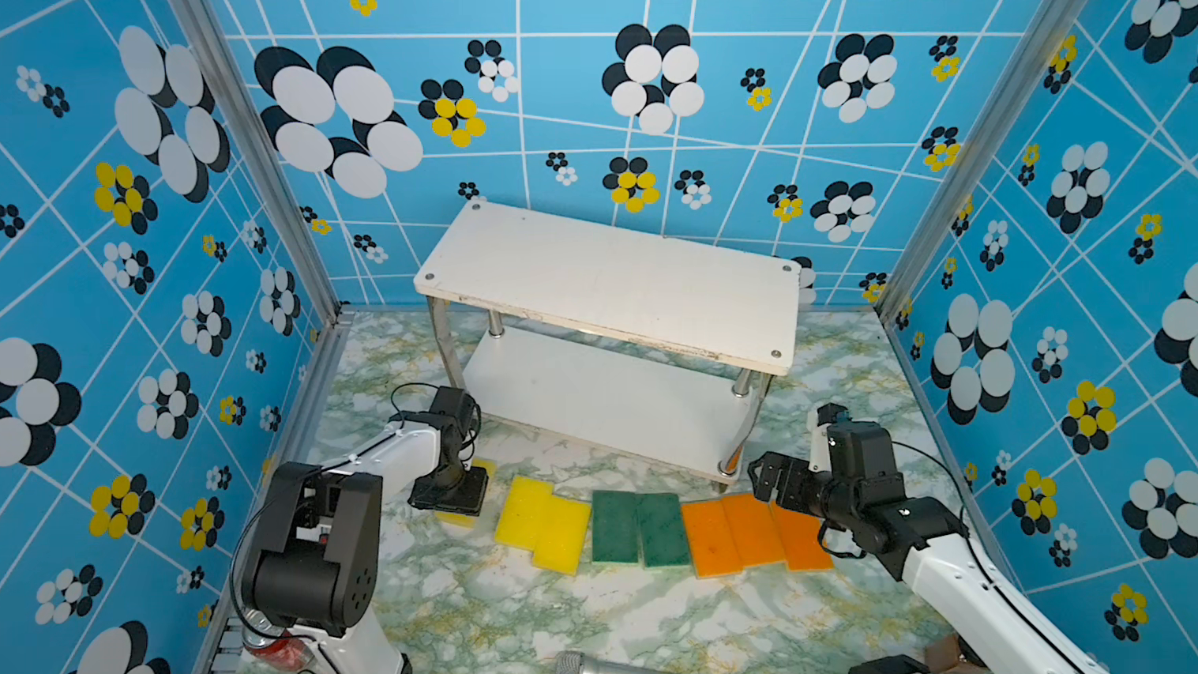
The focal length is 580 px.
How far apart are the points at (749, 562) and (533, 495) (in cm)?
34.9
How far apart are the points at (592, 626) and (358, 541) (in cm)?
46.9
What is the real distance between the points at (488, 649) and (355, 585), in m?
0.401
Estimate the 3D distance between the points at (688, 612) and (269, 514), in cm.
60.1
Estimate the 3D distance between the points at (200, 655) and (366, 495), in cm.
61.4
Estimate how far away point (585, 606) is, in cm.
85.3
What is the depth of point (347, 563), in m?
0.477
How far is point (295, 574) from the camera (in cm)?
47.7
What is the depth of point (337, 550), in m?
0.481
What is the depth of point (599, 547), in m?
0.886
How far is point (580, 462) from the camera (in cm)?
99.7
